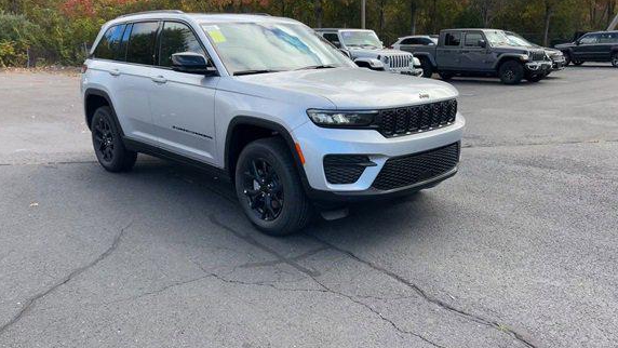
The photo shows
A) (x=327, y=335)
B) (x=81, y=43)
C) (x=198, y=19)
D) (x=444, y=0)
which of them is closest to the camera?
(x=327, y=335)

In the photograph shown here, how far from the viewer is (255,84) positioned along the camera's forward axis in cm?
478

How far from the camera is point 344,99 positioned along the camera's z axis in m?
4.28

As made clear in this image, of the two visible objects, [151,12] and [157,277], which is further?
[151,12]

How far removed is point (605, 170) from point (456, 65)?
13682 millimetres

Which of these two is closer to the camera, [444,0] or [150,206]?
[150,206]

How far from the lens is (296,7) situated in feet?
100

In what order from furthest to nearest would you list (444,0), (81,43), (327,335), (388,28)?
(388,28)
(444,0)
(81,43)
(327,335)

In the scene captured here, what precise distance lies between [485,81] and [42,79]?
16.2 metres

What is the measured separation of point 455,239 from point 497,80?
17684 millimetres

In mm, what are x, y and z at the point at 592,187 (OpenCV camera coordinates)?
(3151, 150, 6164)

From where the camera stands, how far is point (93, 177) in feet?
22.7

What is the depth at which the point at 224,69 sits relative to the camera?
5.08 metres

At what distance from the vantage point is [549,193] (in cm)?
594

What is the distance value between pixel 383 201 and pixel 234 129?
1.47 metres

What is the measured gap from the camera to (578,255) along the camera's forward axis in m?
4.36

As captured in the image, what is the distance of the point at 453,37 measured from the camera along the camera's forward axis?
20073 millimetres

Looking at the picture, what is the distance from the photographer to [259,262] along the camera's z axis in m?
4.37

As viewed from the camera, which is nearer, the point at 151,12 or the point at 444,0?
the point at 151,12

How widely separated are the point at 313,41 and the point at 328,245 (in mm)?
2498

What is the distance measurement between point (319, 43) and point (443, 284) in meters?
3.24

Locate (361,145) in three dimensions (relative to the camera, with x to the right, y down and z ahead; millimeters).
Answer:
(396, -216, 4228)

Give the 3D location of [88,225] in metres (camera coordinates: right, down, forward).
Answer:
(-2.03, 0.47, 5.24)
